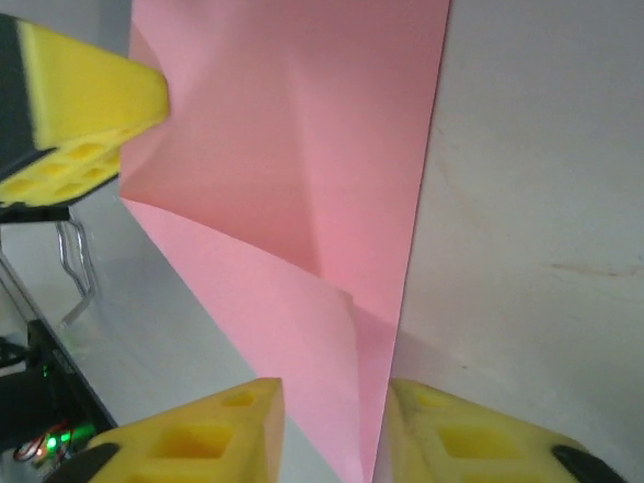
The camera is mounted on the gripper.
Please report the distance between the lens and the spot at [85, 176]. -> About 155 mm.
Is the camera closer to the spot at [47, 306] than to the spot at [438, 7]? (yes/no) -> No.
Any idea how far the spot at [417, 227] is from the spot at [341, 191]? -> Close to 31 mm.
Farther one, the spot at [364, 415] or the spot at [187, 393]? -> The spot at [187, 393], I'd say.
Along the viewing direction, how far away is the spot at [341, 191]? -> About 144 mm from the camera.
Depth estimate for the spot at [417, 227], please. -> Maybe 126 mm.
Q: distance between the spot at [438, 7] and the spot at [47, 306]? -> roughly 454 mm
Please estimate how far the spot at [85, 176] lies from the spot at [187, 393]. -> It's about 133 mm.
